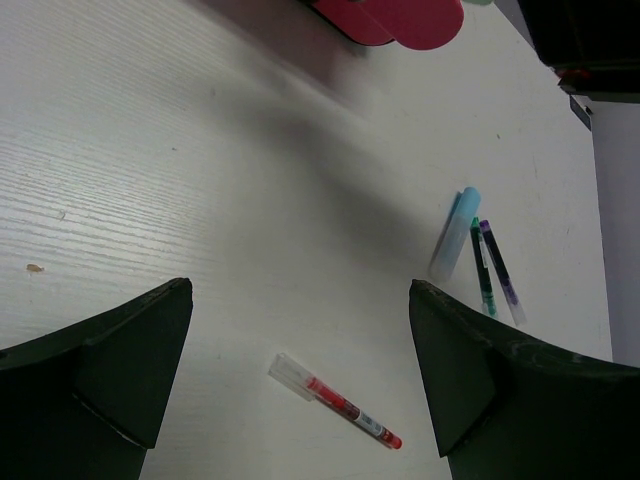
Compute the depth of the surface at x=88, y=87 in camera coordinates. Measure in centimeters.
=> 21.9cm
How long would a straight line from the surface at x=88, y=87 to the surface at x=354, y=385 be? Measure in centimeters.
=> 27.0cm
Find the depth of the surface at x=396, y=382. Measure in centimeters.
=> 33.8cm
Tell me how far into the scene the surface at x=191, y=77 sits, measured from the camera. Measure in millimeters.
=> 259mm
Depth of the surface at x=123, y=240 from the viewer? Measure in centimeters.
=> 21.9cm
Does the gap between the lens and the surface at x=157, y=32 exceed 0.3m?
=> Nope
